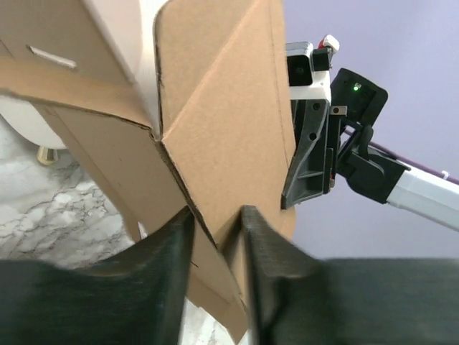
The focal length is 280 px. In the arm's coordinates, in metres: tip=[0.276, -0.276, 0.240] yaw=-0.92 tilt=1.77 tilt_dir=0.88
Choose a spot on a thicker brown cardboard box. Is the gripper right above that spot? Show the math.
Thicker brown cardboard box: at (219, 158)
Going straight down, the gripper lands: below the picture
Error right in the picture ≈ -0.024 m
Error up in the picture ≈ -0.005 m (measured in the arm's xy plane; from this camera angle, the point appears above the landing spot)
Picture right, in the arm's axes = (cos(yaw), sin(yaw)) = (cos(-0.92), sin(-0.92)) = (0.606, -0.796)
Picture up, in the arm's axes = (-sin(yaw), cos(yaw)) = (0.796, 0.606)
Move = error right × picture right + error up × picture up = -0.024 × (0.606, -0.796) + (-0.005) × (0.796, 0.606) = (-0.019, 0.016) m
Target = tip + move = (0.276, -0.276) + (-0.019, 0.016) = (0.257, -0.260) m
Distance to move = √((-0.019)² + 0.016²) = 0.025 m
Lined up (within 0.02 m)? 0.025 ≥ 0.02, so no
